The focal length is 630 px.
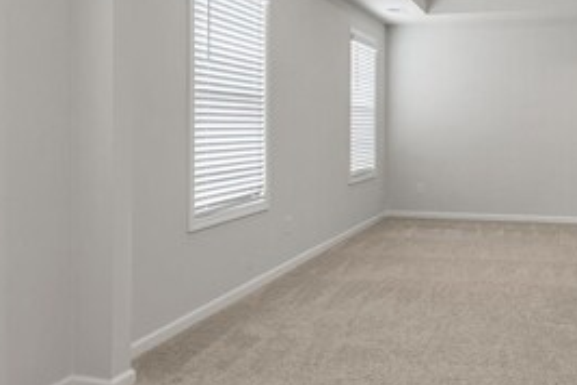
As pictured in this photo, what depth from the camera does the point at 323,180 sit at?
6198mm

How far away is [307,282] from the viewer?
200 inches

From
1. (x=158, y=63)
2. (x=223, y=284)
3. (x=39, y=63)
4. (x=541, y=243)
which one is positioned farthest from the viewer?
(x=541, y=243)

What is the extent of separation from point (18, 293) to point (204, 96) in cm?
170

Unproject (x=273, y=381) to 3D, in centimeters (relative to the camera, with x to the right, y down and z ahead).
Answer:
(-4, 89, 322)

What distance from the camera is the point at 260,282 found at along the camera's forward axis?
497 cm

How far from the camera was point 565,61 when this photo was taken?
7.29 metres

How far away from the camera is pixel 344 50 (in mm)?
6601

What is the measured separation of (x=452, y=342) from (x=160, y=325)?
5.42 feet

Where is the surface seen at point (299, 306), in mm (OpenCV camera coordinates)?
(105, 752, 4447)

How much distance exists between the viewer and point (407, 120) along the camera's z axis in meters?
8.21

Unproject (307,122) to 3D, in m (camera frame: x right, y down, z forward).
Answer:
(0.20, -0.65, 5.76)

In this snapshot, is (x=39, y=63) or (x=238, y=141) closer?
(x=39, y=63)

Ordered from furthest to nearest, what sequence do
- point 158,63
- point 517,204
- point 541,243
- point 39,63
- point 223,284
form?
point 517,204, point 541,243, point 223,284, point 158,63, point 39,63

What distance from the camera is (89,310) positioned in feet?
10.5

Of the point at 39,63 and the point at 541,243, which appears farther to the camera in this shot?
the point at 541,243

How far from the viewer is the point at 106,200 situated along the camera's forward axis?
10.1ft

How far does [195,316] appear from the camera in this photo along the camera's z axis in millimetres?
4148

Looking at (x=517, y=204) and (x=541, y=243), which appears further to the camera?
(x=517, y=204)

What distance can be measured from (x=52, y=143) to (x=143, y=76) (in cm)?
74

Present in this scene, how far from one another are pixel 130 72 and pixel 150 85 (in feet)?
1.60

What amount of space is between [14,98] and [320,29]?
11.9 ft

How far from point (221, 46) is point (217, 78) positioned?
228 millimetres
